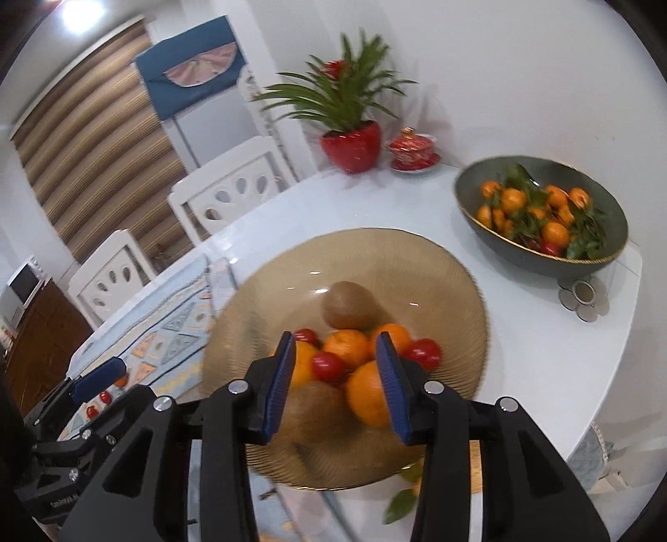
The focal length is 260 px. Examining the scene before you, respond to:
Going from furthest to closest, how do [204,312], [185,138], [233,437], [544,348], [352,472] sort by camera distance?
[185,138] → [204,312] → [544,348] → [352,472] → [233,437]

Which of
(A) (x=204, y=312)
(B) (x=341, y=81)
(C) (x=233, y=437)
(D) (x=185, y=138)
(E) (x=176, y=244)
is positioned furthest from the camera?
(E) (x=176, y=244)

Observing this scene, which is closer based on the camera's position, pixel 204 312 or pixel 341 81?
pixel 204 312

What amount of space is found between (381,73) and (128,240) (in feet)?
2.886

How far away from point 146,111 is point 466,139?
187.6cm

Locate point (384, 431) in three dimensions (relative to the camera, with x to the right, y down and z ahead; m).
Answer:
(0.043, 0.132, 0.186)

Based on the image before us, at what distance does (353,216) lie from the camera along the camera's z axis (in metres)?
0.469

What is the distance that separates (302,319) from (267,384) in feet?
0.763

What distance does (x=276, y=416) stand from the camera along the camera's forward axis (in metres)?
0.072

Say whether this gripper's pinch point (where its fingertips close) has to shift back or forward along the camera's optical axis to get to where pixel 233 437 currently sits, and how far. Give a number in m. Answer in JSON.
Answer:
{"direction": "back", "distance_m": 0.075}

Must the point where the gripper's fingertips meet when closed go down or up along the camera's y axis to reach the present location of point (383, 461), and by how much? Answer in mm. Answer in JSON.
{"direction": "down", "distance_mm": 98}

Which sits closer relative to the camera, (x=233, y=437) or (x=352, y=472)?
(x=233, y=437)

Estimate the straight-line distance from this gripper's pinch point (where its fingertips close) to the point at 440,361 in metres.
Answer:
0.119

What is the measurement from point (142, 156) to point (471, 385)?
200.2 centimetres

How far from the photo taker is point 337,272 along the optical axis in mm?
315

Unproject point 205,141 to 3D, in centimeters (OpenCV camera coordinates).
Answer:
(-57.7, -60.1, 93.5)

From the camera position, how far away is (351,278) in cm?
31.1

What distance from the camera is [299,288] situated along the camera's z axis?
0.317m

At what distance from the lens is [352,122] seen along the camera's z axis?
0.520 metres

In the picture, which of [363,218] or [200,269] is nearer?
[363,218]

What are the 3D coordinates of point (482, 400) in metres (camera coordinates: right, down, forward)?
(0.134, 0.113, 0.185)

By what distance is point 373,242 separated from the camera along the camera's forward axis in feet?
0.965

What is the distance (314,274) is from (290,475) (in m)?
0.228

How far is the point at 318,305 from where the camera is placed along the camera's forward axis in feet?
1.034

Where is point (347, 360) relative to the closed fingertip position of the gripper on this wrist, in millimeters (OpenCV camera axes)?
(11, 41, 96)

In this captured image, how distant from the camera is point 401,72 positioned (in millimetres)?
434
